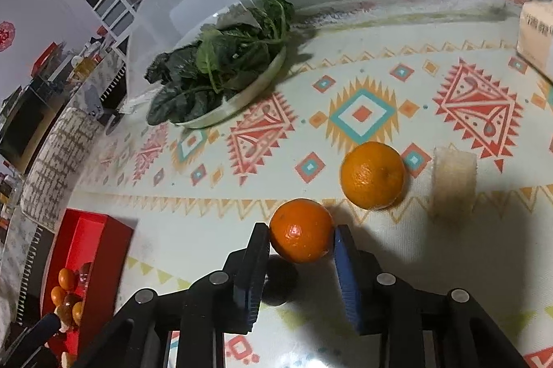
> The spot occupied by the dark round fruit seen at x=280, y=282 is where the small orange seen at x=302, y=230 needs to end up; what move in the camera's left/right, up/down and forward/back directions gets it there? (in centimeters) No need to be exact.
left: 1, down: 3 and forward: 1
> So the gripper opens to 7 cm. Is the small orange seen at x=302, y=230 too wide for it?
No
